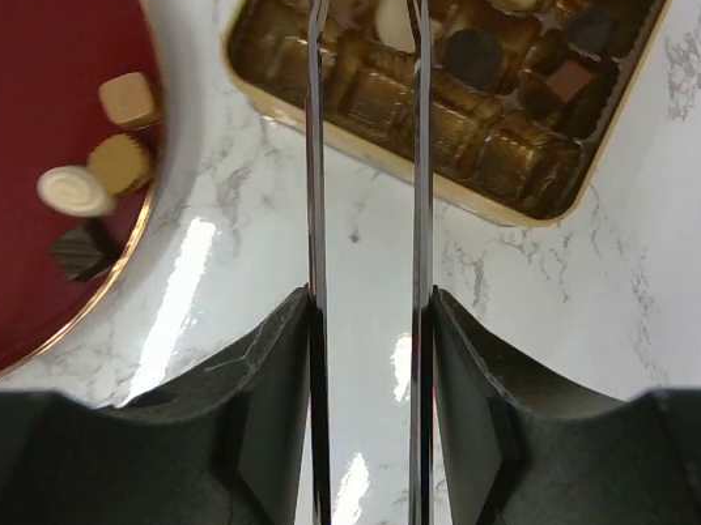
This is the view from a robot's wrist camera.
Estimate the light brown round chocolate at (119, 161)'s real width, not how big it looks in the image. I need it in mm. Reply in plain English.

Maybe 29 mm.

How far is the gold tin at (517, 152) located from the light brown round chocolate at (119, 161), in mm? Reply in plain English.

About 213 mm apart.

